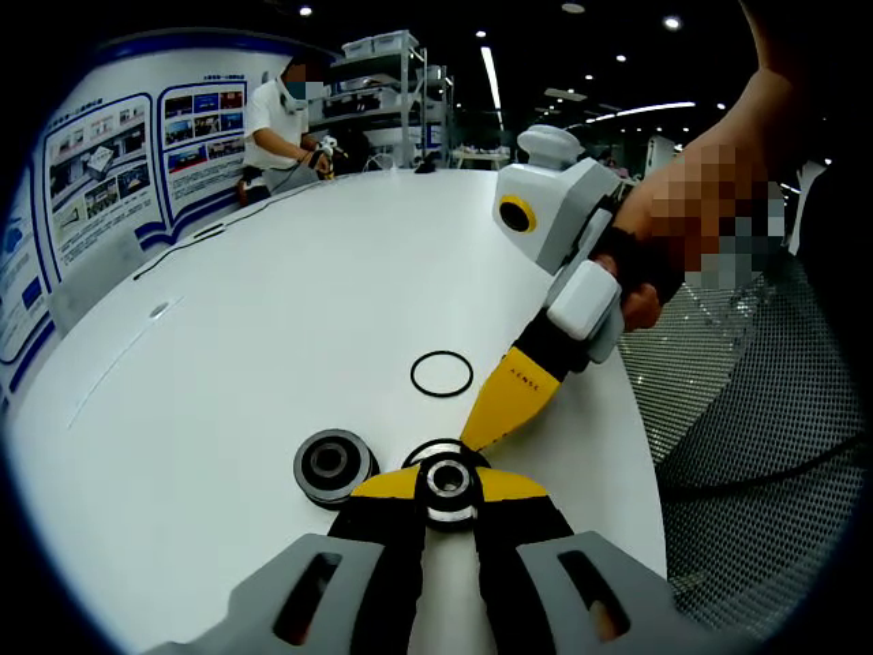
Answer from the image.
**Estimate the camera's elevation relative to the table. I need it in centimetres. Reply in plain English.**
It's 14.5 cm up.

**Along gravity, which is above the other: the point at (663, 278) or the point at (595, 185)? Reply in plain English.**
It's the point at (595, 185).

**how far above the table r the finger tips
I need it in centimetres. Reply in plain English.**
The tips are 2.7 cm up.

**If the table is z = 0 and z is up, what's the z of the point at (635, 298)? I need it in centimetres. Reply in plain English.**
It's 7.6 cm up.

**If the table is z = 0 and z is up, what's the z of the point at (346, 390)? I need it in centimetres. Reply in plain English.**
It's 0.0 cm up.

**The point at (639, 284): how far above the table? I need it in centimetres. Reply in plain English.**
It's 8.2 cm up.

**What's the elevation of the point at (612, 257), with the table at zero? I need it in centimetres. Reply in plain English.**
Its height is 10.1 cm.

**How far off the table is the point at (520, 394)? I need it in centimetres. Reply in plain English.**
Its height is 5.6 cm.

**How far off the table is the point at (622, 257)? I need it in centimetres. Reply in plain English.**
It's 10.2 cm up.

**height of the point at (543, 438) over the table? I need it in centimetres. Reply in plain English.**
It's 0.0 cm up.

